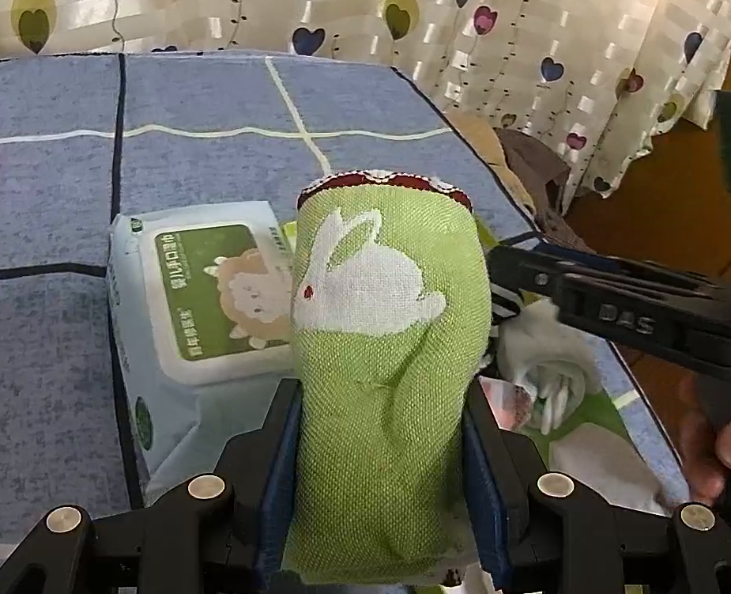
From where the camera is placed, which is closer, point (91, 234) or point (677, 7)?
point (91, 234)

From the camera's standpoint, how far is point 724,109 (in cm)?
12.8

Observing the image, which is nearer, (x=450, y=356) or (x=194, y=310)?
(x=450, y=356)

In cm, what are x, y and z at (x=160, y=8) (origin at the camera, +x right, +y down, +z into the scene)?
(-23.8, -32.6, 44.8)

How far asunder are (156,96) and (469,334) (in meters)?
0.401

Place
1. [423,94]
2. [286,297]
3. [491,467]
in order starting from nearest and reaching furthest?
1. [491,467]
2. [286,297]
3. [423,94]

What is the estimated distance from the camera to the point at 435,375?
10.8 centimetres

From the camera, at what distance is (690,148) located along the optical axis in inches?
31.24

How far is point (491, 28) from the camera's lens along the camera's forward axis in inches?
26.46

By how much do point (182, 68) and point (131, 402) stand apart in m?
0.374

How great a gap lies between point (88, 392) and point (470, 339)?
195 mm

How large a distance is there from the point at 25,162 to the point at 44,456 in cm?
23.6

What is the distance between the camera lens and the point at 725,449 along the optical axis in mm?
146

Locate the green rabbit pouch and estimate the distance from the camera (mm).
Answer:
(390, 365), 112 mm

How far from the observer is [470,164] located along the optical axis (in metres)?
0.445

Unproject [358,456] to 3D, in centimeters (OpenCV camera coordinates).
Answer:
(-0.2, 3.5, 10.1)

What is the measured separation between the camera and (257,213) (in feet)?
0.817

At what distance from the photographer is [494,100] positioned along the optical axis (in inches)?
32.63
